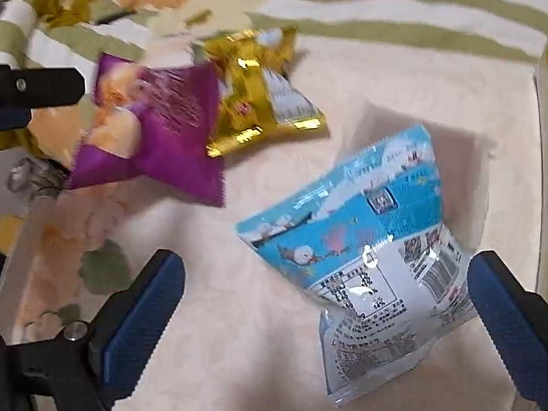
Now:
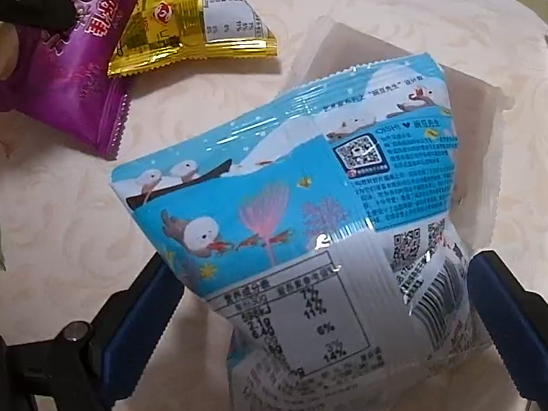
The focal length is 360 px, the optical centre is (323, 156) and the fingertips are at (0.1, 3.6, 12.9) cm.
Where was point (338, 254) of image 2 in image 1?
[375, 254]
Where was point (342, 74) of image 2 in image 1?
[367, 149]
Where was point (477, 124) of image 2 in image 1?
[469, 164]
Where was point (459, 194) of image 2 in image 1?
[456, 212]
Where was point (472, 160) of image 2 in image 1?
[466, 190]
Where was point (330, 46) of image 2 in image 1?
[364, 122]
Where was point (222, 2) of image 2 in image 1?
[284, 96]
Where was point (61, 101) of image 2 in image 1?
[178, 172]
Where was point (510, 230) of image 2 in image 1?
[498, 234]
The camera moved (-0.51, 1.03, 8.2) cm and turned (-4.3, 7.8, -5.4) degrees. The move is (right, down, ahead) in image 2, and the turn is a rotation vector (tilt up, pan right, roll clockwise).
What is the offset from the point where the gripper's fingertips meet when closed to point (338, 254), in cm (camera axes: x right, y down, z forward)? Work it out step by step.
Same point in image 1: (375, 254)
Lens distortion: too large to triangulate
Estimated depth ≈ 8.5 cm
Right of the camera = (x - centre x) * depth / focal length = (338 - 323) * 8.5 / 360 = 0.4 cm
Down from the camera = (y - centre y) * depth / focal length = (254 - 156) * 8.5 / 360 = 2.3 cm
From the fingertips = (right, down, depth) - fingertips = (0.4, 2.3, 8.5) - (0.1, 3.6, 12.9) = (0.3, -1.3, -4.4) cm
Would the fingertips close on that exact spot? no
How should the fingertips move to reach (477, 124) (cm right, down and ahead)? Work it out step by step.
Same point in image 1: (469, 164)
Lens distortion: small
Corrected for the turn = (469, 164) rotated by (4.3, -7.8, 5.4) degrees = (415, 148)
Parallax in x = 415 - 477 = -62 px
Pixels from centre = 415 - 323 = 92 px
Depth = (focal length * move right - pixels from centre * move ahead) / parallax = (360 * (-0.51) - 92 * 8.2) / (-62) = (-183.6 - 754.4) / (-62) = -938 / (-62) = 15.1 cm
Right of the camera ≈ 6.9 cm
Down from the camera ≈ -1.4 cm
From the fingertips = (right, down, depth) - fingertips = (6.9, -1.4, 15.1) - (0.1, 3.6, 12.9) = (6.8, -5.0, 2.2) cm
Would the fingertips close on that exact spot? no
